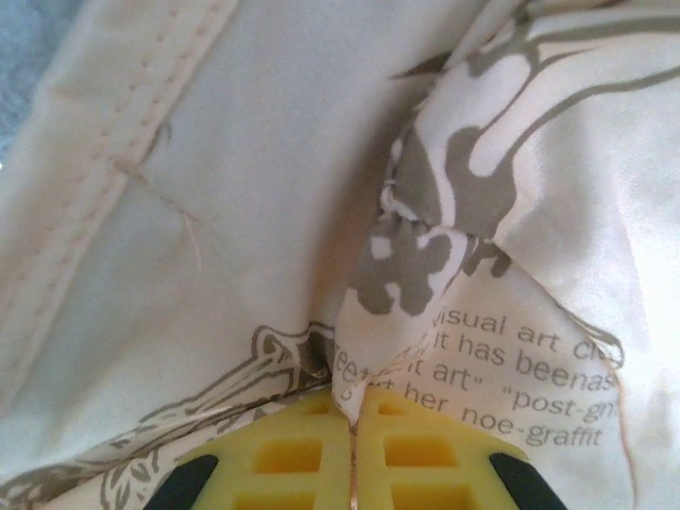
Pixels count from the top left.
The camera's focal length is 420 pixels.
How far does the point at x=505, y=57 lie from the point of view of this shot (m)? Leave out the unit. 0.068
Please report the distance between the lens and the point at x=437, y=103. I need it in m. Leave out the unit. 0.069
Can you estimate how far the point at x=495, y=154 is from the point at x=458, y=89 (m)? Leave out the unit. 0.013
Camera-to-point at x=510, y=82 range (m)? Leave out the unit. 0.070
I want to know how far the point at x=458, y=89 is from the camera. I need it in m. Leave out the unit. 0.069
